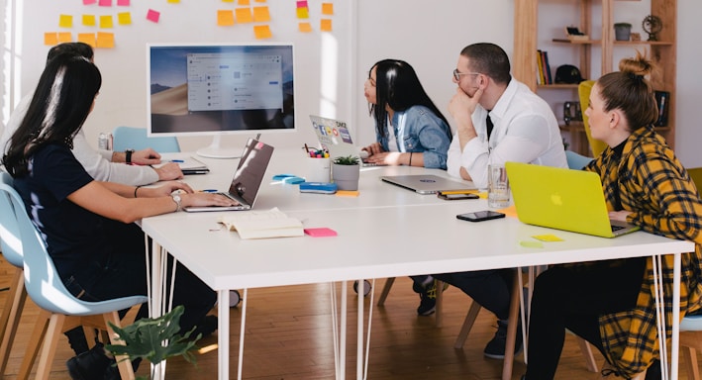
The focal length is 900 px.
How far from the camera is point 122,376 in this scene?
2.43 meters

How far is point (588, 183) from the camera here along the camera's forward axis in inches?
84.4

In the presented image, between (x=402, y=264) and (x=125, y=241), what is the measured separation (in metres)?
1.56

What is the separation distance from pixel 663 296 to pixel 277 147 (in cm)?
348

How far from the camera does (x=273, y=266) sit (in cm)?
182

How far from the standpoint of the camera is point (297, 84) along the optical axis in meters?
5.55

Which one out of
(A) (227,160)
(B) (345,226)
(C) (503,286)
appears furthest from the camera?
(A) (227,160)

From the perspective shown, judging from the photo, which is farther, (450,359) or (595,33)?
(595,33)

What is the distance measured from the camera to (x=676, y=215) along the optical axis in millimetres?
2152

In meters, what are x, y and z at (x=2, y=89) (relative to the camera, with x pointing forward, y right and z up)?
(5.01, -1.95, 0.56)

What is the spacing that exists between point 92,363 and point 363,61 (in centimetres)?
334

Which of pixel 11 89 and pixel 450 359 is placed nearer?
pixel 450 359

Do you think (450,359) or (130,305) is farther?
(450,359)

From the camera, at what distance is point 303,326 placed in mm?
3648

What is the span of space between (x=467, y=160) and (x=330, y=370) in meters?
0.87

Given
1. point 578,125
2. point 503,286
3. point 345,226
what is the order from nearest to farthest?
point 345,226 → point 503,286 → point 578,125

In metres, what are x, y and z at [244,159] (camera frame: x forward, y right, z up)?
(2.77, -0.33, 0.09)

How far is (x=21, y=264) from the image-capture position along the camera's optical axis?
2834 mm

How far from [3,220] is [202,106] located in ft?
5.06

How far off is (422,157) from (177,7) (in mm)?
2191

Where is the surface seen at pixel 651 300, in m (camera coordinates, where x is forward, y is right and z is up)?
(2.26, 0.76, -0.28)

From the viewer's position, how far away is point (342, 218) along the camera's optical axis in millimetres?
2438

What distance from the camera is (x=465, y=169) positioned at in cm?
317
